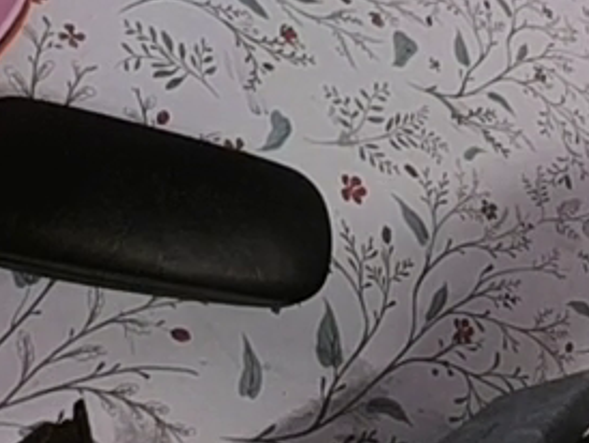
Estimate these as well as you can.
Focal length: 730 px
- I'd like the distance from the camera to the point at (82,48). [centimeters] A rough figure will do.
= 31
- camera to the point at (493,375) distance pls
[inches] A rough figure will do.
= 15
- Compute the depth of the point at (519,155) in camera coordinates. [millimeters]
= 475
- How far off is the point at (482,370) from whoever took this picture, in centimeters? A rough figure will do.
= 38
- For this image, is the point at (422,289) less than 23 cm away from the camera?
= no
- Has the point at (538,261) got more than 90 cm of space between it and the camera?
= no
